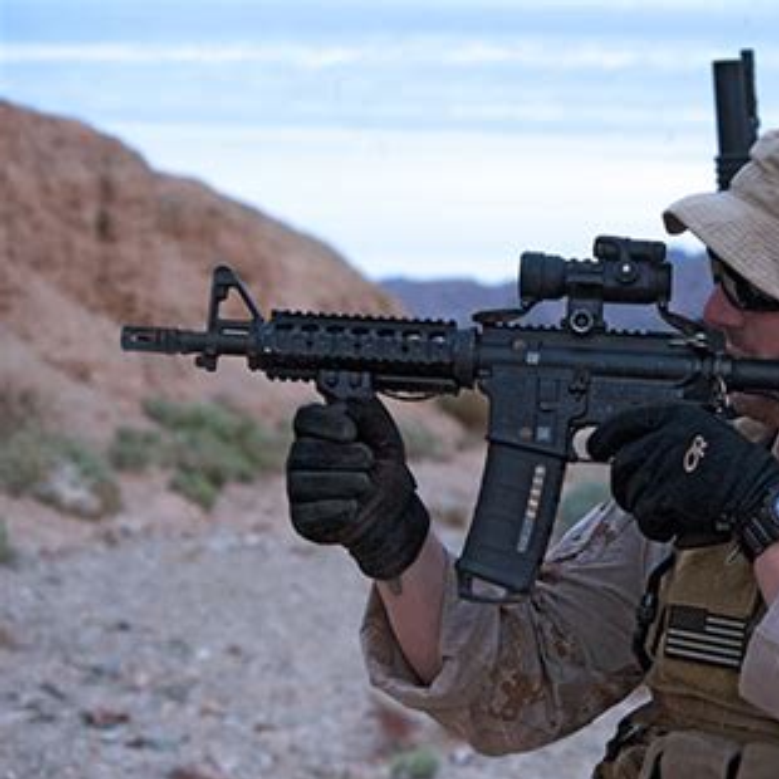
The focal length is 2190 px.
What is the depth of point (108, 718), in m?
7.602
